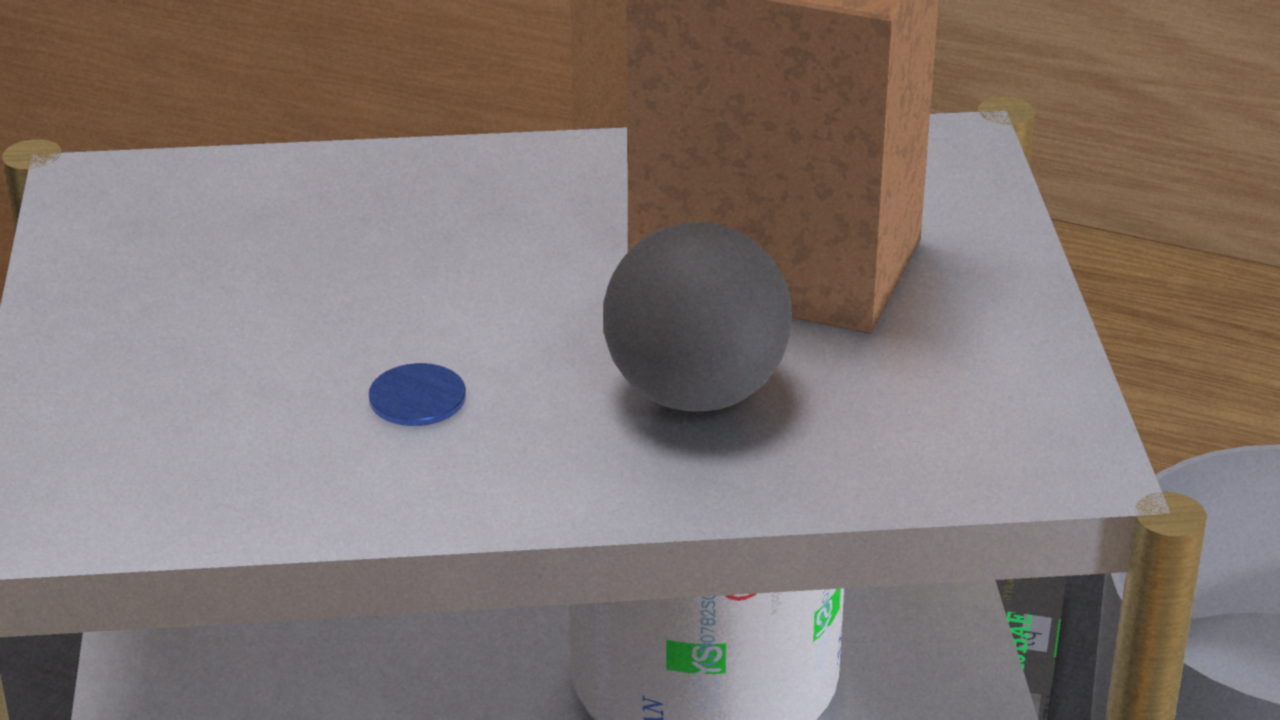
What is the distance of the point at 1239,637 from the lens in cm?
114.8

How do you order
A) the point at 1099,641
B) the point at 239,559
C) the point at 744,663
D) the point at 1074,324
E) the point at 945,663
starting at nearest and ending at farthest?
the point at 239,559
the point at 1074,324
the point at 744,663
the point at 945,663
the point at 1099,641

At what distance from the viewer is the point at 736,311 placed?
0.56 metres

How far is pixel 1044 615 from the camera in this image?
114.2 centimetres

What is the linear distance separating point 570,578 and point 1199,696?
51.2cm

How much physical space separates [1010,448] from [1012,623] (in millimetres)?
575

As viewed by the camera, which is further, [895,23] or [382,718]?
[382,718]

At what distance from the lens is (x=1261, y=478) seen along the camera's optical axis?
1.12 m

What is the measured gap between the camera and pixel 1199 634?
1150 millimetres

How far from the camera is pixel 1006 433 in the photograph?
1.906 ft

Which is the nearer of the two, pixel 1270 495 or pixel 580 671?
pixel 580 671

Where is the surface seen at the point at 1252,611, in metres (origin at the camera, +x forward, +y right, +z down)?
(1.162, 0.277, 0.114)

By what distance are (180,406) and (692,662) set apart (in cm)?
15.4

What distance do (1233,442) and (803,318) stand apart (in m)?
1.81

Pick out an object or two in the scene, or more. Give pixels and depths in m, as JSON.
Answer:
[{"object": "coin", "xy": [417, 394], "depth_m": 0.590}]

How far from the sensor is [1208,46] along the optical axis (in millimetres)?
2490

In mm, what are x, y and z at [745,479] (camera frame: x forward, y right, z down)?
(567, 23, 26)

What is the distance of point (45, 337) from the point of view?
61.2 cm
